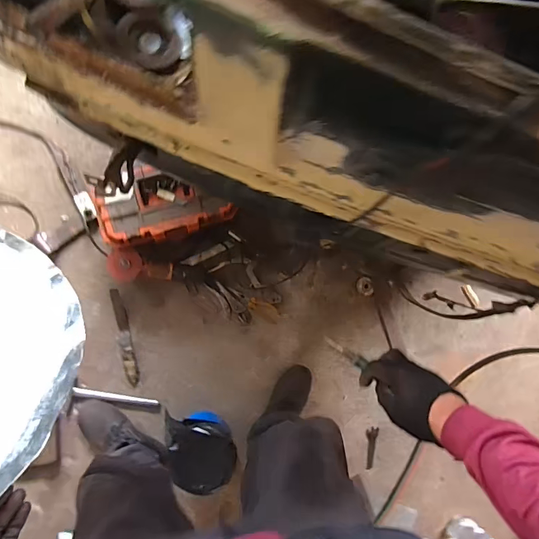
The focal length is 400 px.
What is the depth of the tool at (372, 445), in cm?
141.6
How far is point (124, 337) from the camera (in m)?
1.284
